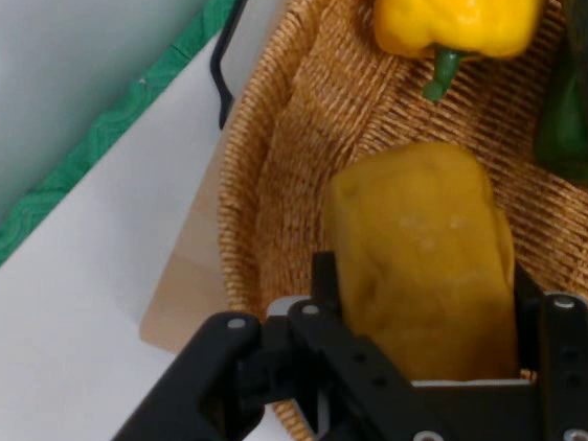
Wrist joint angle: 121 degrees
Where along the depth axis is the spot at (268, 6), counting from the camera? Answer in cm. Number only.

34.4

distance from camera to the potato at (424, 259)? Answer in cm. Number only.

15.7

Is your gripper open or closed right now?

My gripper is partly open, with its fingers spread on either side of a yellow-brown object.

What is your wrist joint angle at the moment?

My wrist joint angle reads 121 degrees.

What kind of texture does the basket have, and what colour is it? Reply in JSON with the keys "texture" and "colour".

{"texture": "woven", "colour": "golden brown"}

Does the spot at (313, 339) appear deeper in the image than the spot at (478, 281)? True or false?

false

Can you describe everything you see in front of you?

A woven basket sits on a white surface, holding a yellow pepper with a green stem, something dark green at the right, and a chunky yellow-brown object between my black gripper fingers. A flat light-brown item lies partly under the basket, with a thin black object near its rim. A strip of green material runs across the upper left, with a pale grey area beyond it.

